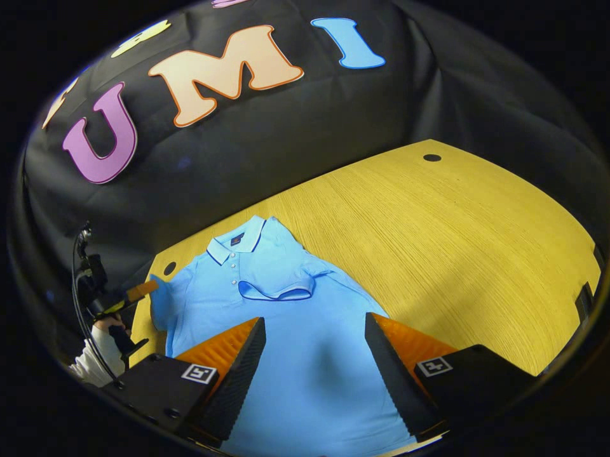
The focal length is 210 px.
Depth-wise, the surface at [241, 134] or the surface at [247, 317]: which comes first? The surface at [247, 317]
